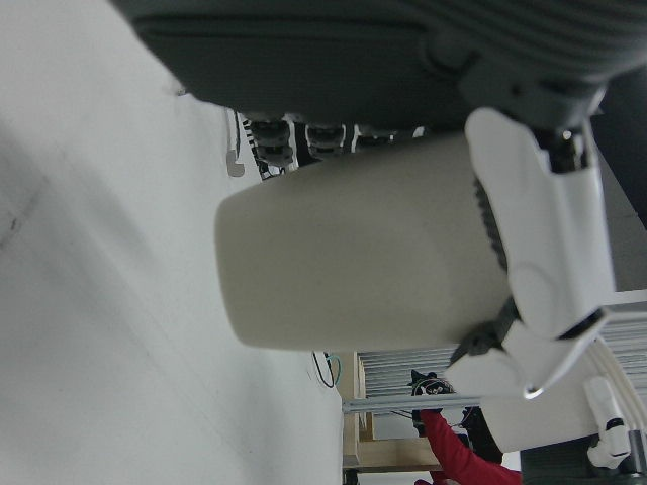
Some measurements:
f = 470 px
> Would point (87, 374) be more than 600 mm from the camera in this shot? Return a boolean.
false
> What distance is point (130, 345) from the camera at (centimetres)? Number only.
34.8
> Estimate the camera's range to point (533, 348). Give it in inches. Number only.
3.8
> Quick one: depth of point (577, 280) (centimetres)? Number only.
8.1
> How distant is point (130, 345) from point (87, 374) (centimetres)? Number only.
5.2
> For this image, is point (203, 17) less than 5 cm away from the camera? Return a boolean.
false
